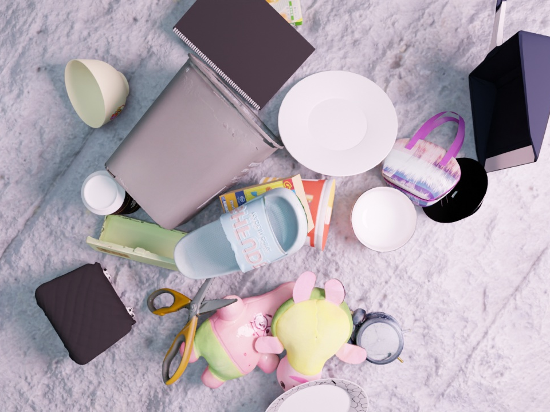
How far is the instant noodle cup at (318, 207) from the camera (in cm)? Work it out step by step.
Edges: (259, 182), (335, 182)
Real span ≈ 13.1 cm
Span in the image = 335 - 259 = 76 px
Focal length ≈ 530 px
Distance from the camera = focal length * real span / span in the image = 530 * 13.1 / 76 = 91.4 cm
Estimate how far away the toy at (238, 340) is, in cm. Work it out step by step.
Edges: (294, 282), (206, 385)
Real span ≈ 23.5 cm
Span in the image = sqrt((294 - 206)^2 + (385 - 282)^2) = 135 px
Distance from the camera = focal length * real span / span in the image = 530 * 23.5 / 135 = 92.3 cm
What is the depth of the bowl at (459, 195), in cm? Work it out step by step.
Edges: (478, 161), (437, 221)
Real span ≈ 12.7 cm
Span in the image = sqrt((478 - 437)^2 + (221 - 161)^2) = 73 px
Distance from the camera = focal length * real span / span in the image = 530 * 12.7 / 73 = 92.2 cm
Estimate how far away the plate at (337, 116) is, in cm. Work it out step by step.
Edges: (277, 123), (398, 123)
Real span ≈ 21.1 cm
Span in the image = 398 - 277 = 121 px
Distance from the camera = focal length * real span / span in the image = 530 * 21.1 / 121 = 92.4 cm
